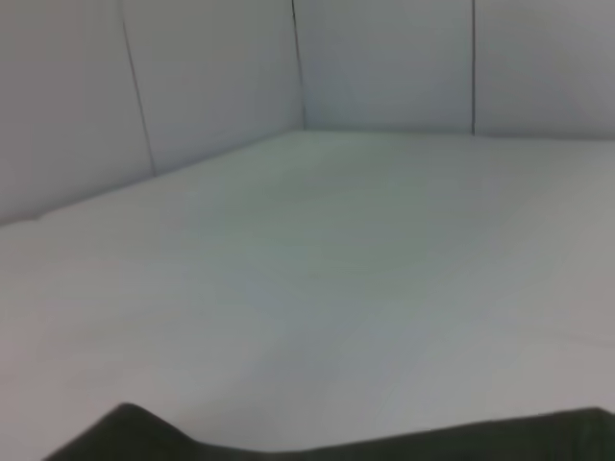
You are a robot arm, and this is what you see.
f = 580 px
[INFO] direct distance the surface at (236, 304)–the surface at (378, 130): 69 cm
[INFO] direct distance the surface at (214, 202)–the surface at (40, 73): 31 cm
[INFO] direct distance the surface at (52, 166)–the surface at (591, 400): 77 cm
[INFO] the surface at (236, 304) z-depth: 48 cm
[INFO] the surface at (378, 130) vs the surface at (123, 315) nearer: The surface at (123, 315)
